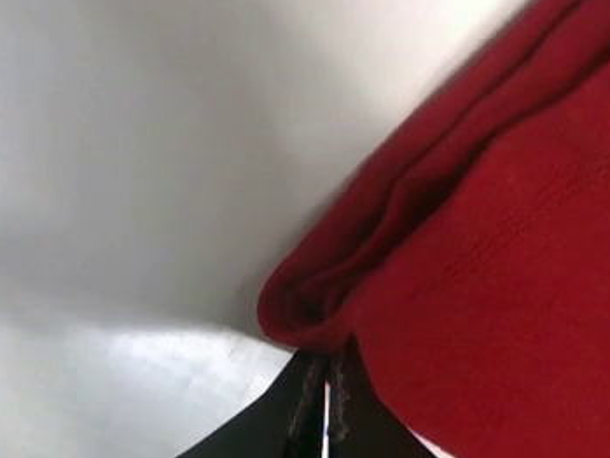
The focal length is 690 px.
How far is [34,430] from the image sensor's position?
0.14 m

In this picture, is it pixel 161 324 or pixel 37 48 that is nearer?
pixel 37 48

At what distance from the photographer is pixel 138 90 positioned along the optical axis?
114 millimetres

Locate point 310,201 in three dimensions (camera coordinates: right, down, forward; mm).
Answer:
(1, -5, 133)

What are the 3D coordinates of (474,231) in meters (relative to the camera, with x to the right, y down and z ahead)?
(0.035, 0.001, 0.141)

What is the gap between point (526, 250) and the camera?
0.15 metres

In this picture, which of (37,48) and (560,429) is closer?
(37,48)

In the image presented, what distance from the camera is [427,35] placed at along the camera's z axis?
12.3 centimetres

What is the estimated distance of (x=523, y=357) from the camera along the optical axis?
0.523ft

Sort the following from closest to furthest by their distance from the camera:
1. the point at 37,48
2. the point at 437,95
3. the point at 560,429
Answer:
the point at 37,48, the point at 437,95, the point at 560,429

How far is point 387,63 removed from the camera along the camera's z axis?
0.12m

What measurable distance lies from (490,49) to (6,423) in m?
0.12

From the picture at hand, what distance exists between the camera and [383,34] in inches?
4.75

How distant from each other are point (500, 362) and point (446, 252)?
36 mm

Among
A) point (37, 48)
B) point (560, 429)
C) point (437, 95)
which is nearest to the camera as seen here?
point (37, 48)

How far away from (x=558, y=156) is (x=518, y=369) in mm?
54

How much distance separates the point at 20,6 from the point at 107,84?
0.02m

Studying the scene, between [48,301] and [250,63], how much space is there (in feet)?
0.19

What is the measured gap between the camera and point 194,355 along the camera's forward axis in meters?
0.14

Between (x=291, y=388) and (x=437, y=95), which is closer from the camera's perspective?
(x=291, y=388)

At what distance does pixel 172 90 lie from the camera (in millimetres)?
116

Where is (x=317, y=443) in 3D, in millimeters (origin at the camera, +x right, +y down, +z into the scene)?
(2, 27, 87)

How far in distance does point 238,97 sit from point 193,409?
0.231 feet
